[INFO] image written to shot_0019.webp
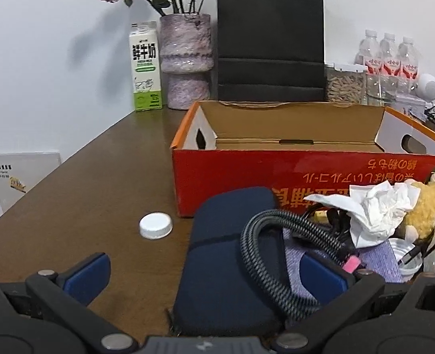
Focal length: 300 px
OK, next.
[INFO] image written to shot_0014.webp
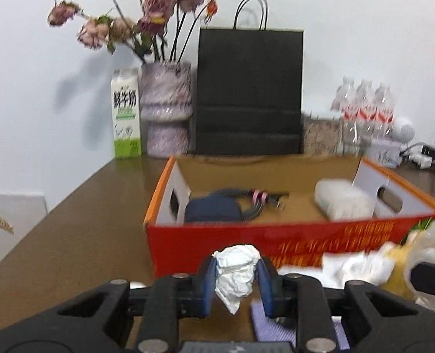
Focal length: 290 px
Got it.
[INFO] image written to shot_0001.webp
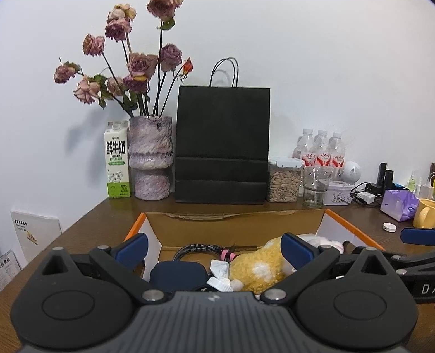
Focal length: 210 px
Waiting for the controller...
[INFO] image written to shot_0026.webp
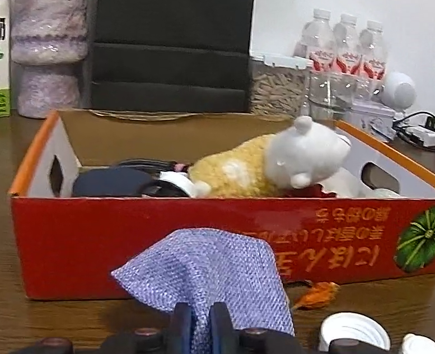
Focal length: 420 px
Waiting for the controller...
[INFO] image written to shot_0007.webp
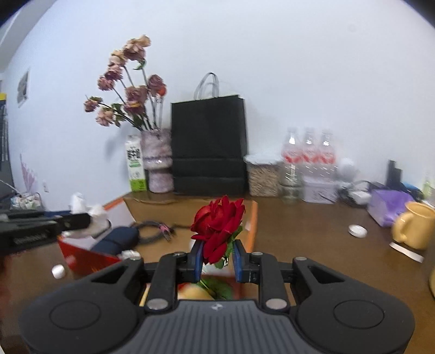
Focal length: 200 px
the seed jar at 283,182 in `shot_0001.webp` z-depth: 58.8cm.
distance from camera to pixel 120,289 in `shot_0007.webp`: 6.1cm.
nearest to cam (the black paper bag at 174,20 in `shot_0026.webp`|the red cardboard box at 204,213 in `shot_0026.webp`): The red cardboard box.
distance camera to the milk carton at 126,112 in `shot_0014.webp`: 70.4cm.
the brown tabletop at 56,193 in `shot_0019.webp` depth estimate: 35.0cm.
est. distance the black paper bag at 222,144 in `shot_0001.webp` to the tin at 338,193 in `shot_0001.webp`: 39.0cm.
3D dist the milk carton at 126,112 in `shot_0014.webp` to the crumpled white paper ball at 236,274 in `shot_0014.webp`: 66.0cm.
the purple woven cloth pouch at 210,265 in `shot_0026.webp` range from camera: 18.8cm.
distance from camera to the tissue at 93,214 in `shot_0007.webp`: 20.6cm.
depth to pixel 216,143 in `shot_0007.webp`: 63.6cm.
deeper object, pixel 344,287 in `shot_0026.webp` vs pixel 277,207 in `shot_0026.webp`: Pixel 344,287 in `shot_0026.webp`.
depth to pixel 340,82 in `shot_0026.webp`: 75.1cm.
